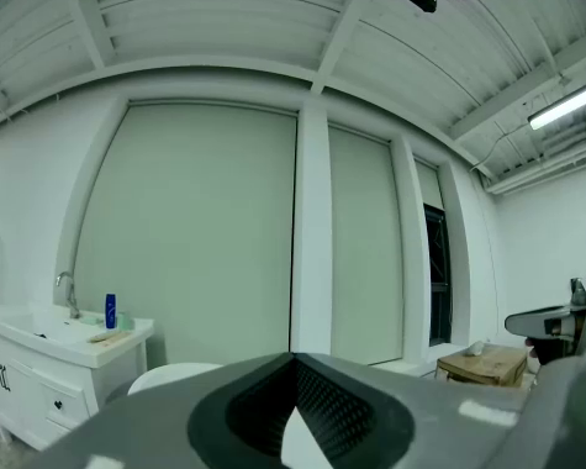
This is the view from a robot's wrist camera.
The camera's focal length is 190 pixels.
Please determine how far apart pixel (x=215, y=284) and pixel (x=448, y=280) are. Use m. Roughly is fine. Approx. 2.12 m
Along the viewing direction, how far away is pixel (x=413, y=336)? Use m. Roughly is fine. Approx. 1.13 m
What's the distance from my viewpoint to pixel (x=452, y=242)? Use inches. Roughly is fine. Approx. 62 in
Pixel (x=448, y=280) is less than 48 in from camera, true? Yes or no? No
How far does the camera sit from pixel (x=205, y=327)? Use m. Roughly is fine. Approx. 0.92 m
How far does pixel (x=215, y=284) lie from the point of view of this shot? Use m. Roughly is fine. Approx. 1.01 m
